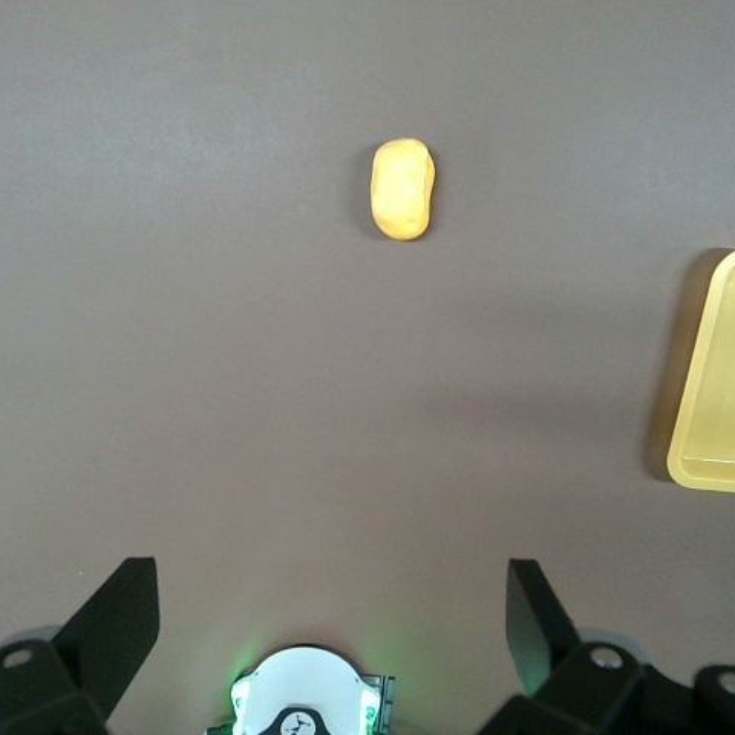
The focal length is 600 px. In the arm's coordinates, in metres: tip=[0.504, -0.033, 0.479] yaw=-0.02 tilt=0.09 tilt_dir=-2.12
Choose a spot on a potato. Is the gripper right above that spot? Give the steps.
Potato: pixel (403, 190)
Where the gripper would land: (382, 356)
Offset right in the image ≈ 0.024 m
Offset up in the image ≈ 0.162 m
Image right, in the arm's axes = (cos(yaw), sin(yaw)) = (cos(-0.02), sin(-0.02)) = (1.000, -0.020)
Image up, in the arm's axes = (-sin(yaw), cos(yaw)) = (0.020, 1.000)
Move = offset right × image right + offset up × image up = 0.024 × (1.000, -0.020) + 0.162 × (0.020, 1.000) = (0.027, 0.162) m
Goal = tip + move = (0.504, -0.033) + (0.027, 0.162) = (0.531, 0.129) m
Distance to move = √(0.027² + 0.162²) = 0.164 m
Lined up (within 0.02 m)? 0.164 ≥ 0.02, so no
